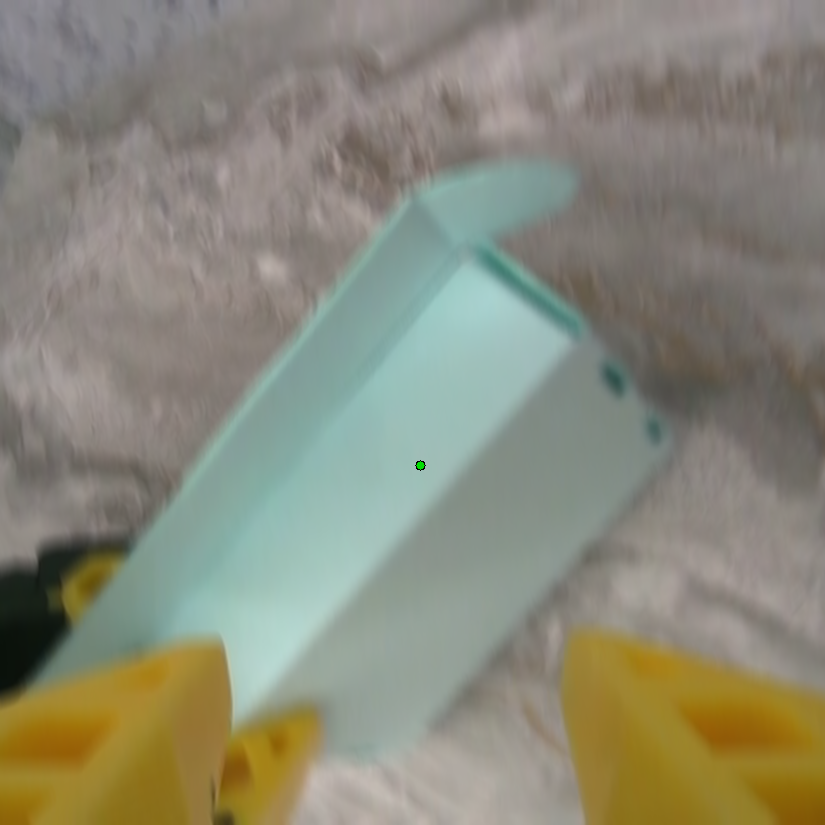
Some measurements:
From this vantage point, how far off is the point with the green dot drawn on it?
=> approximately 15.6cm
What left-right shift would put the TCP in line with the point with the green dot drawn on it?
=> right 0.7cm
